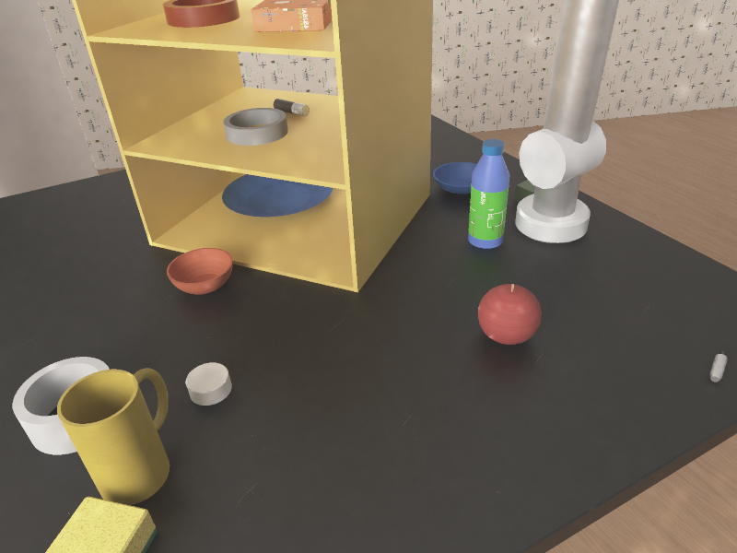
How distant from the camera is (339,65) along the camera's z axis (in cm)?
62.2

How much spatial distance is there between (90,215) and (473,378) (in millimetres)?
765

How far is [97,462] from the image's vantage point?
503mm

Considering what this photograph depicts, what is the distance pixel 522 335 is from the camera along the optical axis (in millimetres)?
664

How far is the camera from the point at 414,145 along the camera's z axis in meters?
0.897

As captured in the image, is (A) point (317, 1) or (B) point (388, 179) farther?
(B) point (388, 179)

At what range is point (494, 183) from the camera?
813 mm

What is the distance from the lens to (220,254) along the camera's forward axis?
2.774 feet

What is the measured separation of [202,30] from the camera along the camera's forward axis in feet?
2.418

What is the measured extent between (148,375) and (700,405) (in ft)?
1.882

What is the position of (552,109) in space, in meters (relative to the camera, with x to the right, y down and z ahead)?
(0.257, -0.234, 0.795)

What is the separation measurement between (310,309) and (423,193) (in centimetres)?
33.8

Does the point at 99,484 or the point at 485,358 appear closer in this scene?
the point at 99,484

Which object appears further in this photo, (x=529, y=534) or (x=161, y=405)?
(x=161, y=405)

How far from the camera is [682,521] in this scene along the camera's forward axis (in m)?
1.260

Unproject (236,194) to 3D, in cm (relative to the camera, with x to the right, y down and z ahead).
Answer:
(-23.9, -14.7, 102.7)

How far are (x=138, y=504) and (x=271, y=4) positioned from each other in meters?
0.597
